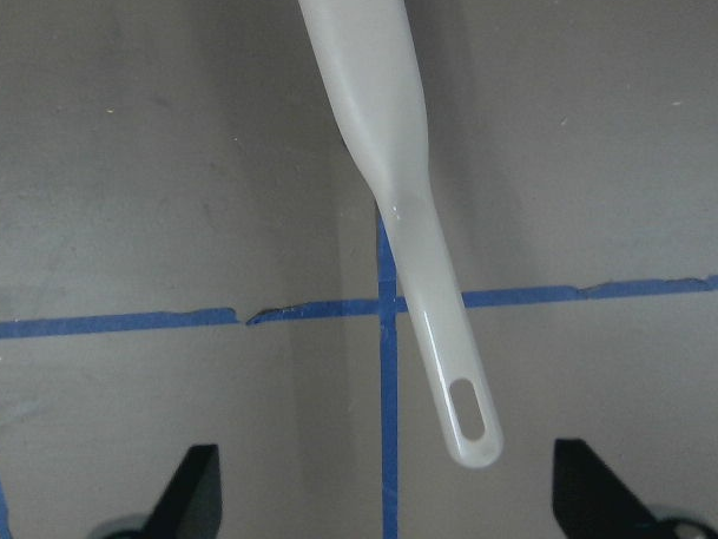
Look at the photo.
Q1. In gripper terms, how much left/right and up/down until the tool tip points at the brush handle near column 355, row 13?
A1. 0.3 inches to the left, 5.8 inches up

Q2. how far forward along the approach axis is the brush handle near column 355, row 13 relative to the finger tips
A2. 2.4 inches

